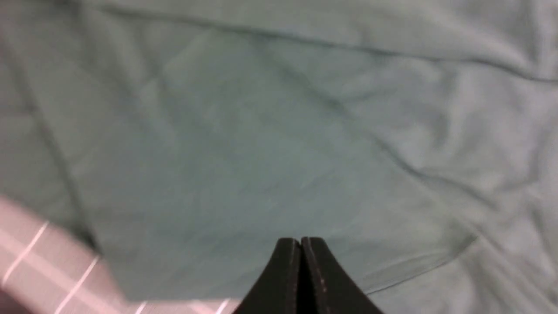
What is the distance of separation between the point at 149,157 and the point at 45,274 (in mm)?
121

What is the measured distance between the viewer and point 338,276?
0.298 feet

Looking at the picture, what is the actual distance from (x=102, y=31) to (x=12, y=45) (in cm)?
8.0

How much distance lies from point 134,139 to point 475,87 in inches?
10.39

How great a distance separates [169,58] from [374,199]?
0.645 ft

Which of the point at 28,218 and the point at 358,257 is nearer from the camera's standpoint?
the point at 358,257

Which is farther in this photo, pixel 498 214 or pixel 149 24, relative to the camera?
pixel 149 24

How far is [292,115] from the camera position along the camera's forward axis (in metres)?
0.30

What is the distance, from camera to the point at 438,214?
28.5 centimetres

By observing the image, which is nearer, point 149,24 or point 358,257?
point 358,257

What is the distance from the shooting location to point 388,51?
305 mm

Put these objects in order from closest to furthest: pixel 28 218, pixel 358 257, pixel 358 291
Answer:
pixel 358 291 → pixel 358 257 → pixel 28 218

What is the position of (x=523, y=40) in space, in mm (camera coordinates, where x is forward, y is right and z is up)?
(299, 178, 93)

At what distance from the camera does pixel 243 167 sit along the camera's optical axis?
300 millimetres

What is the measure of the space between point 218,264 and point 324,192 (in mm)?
93

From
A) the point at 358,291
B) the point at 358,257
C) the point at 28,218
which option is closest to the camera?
the point at 358,291

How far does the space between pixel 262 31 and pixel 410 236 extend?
19.4 cm

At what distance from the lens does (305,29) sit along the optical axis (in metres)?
0.31

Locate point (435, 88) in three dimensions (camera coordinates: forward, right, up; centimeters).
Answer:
(29.8, 11.1, 5.7)

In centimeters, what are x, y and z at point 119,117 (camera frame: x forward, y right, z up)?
(31.5, -13.3, 3.7)

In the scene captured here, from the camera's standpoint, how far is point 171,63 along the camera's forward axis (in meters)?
0.32

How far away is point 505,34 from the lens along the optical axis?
0.30 metres

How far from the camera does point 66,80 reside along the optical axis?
326 millimetres
